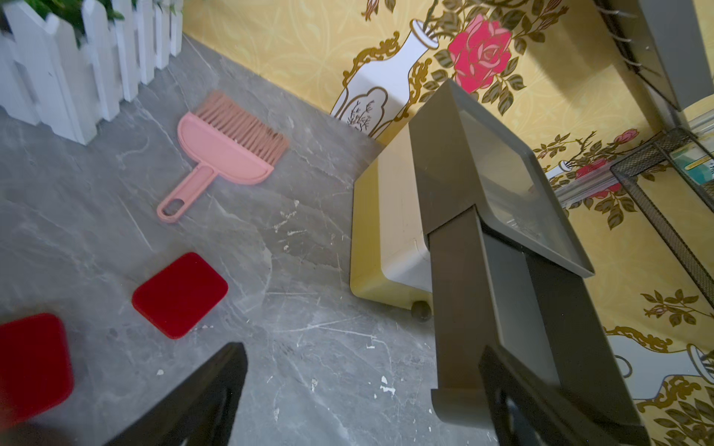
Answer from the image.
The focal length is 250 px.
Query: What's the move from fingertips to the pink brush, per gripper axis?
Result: Left 167 mm; up 11 mm; forward 279 mm.
